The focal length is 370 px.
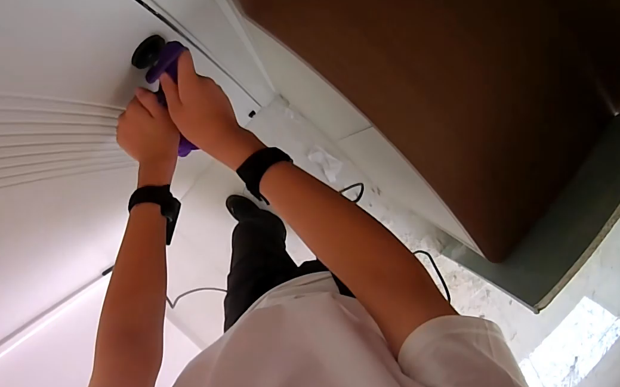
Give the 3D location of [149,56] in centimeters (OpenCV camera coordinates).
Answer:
(-19.6, -18.8, 42.6)

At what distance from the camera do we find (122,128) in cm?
44.5

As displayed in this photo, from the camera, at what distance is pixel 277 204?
40.9 cm

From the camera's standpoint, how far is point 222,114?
0.44 m

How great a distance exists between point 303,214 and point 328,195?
35mm

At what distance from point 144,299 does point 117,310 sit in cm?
3.3

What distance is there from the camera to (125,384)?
11.56 inches

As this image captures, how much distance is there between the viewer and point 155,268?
1.314 feet

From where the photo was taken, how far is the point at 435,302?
0.33m

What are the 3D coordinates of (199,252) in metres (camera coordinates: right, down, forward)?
(-0.459, 0.246, 1.473)

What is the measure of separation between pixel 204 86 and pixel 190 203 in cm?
111.8

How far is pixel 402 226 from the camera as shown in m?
1.44

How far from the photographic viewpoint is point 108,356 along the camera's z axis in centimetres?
30.9

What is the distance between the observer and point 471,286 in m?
1.48

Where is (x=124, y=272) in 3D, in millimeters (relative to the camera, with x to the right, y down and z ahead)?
(-213, 88, 377)

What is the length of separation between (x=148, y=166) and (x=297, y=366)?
324 mm
